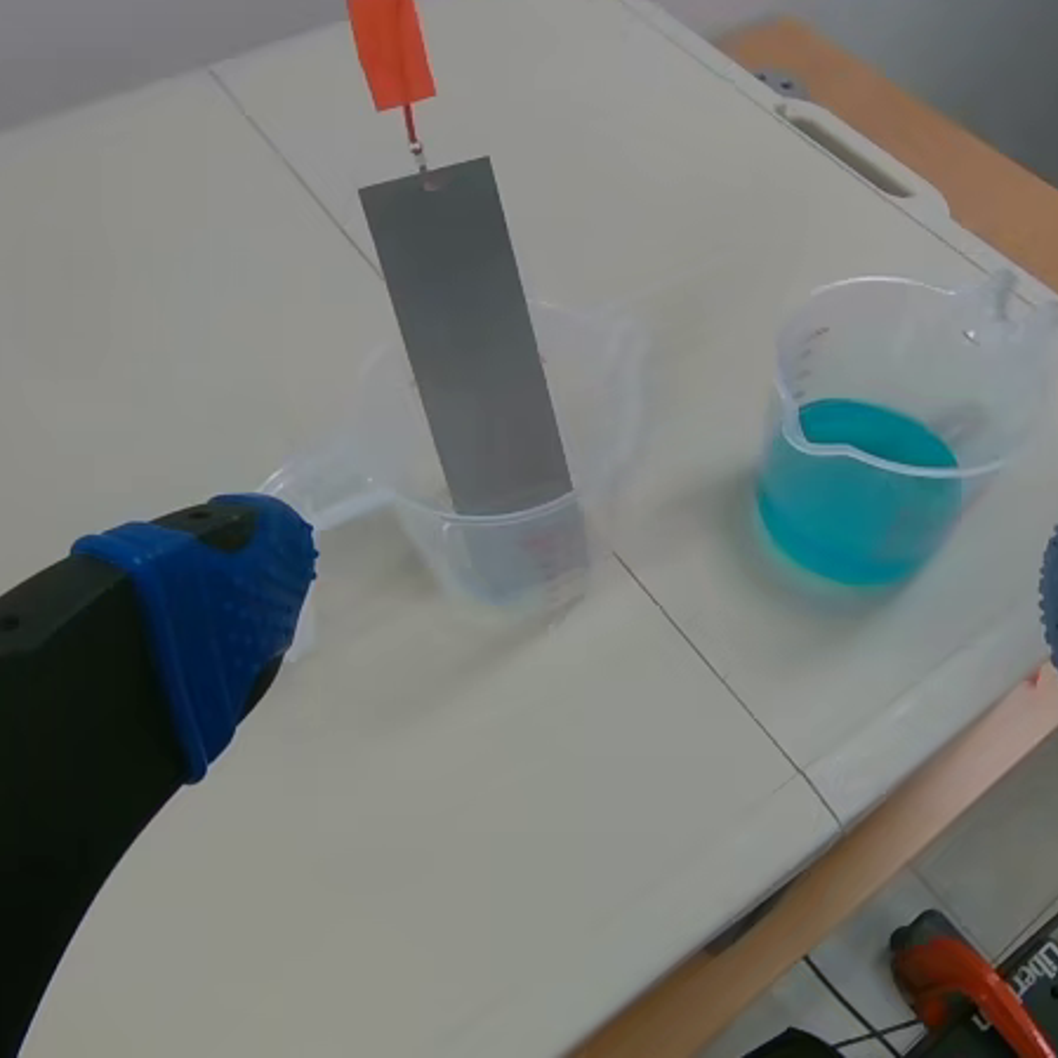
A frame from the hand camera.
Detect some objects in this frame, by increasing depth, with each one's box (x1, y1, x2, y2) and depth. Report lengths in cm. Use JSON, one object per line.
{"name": "blue liquid", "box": [756, 398, 964, 587], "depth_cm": 37.7}
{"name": "clear plastic beaker", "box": [262, 306, 646, 613], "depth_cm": 47.3}

